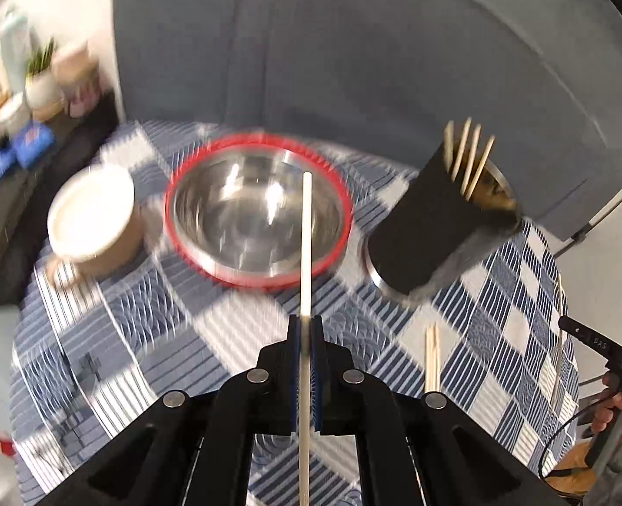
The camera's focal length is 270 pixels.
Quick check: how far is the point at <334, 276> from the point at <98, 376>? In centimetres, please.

I'd say 26.9cm.

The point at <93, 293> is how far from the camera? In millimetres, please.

204mm, roughly.

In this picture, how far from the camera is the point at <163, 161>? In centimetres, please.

Roughly 30.4cm.

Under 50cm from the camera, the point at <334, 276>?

Yes

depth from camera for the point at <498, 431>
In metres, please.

It's roughly 0.246m from the lens.

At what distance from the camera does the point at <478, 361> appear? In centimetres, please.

The point at <478, 361> sits about 29.2cm away.

